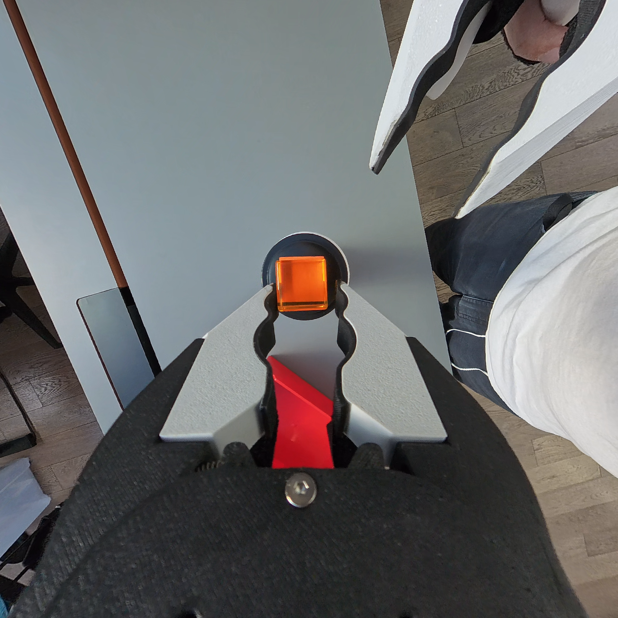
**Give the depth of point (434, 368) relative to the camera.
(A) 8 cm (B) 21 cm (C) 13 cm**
A

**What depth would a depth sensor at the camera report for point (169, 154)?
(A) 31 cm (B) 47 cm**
B

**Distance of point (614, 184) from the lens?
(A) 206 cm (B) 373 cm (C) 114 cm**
C

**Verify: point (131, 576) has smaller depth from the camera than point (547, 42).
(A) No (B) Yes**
B

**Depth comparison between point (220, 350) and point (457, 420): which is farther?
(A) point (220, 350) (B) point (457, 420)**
A

